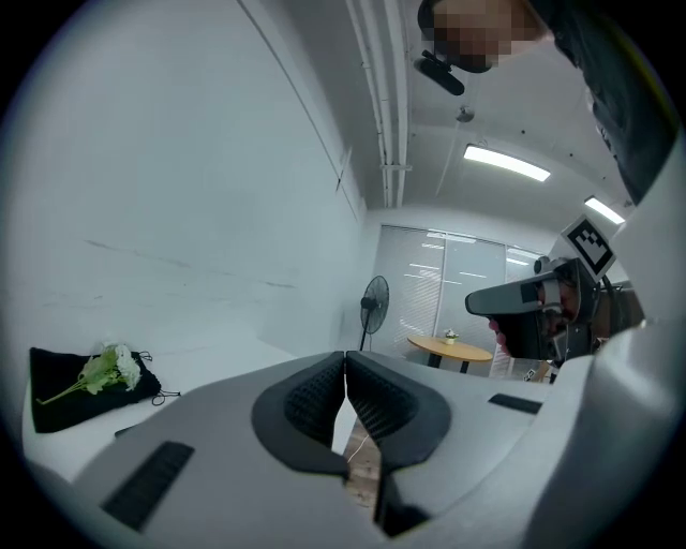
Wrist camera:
How much distance separates the camera from the standing fan at (371,301), in feet? No need to be exact. Just the number.
7
How much distance separates the camera from the spot at (397,242), in feet? No need to be exact. Just the number.
9
How much distance separates the camera from the spot at (346,279), in feet? No need to be exact. Just the number.
7
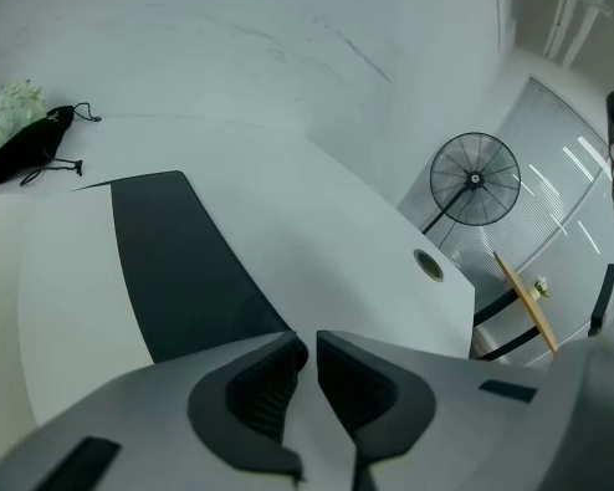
How much distance separates the camera from the spot at (398,178), in feet? No need to be exact. Just the number.
4
